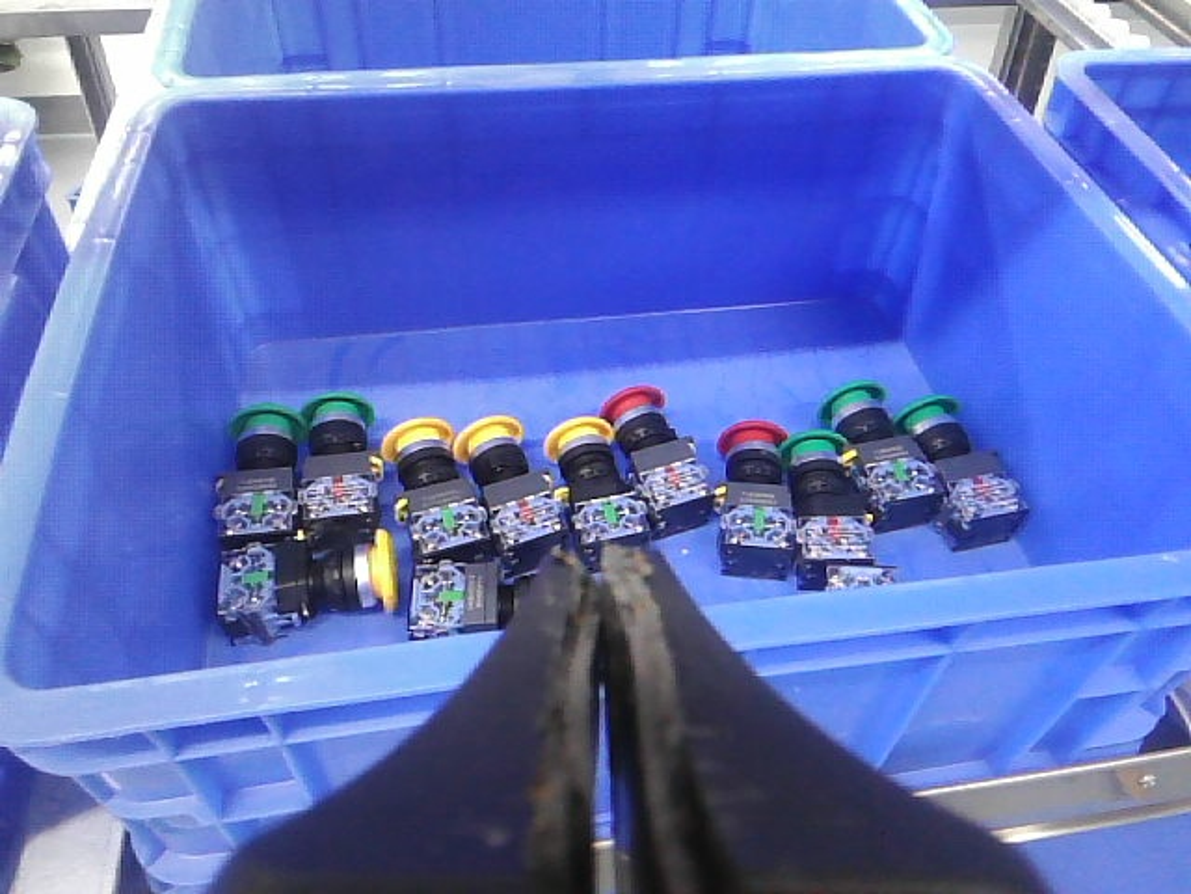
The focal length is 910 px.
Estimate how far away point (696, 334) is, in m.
0.568
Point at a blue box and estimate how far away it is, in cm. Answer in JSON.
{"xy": [1147, 110], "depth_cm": 51.7}
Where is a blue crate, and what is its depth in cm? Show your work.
Location: (213, 38)
Endpoints: (160, 41), (950, 41)
Size in the image = 950 - 160 = 790 px
Actual size ~ 41.9 cm
Distance from the camera = focal length * actual size / size in the image = 910 * 41.9 / 790 = 48.3 cm
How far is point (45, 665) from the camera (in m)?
0.263
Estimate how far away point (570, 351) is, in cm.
55.2
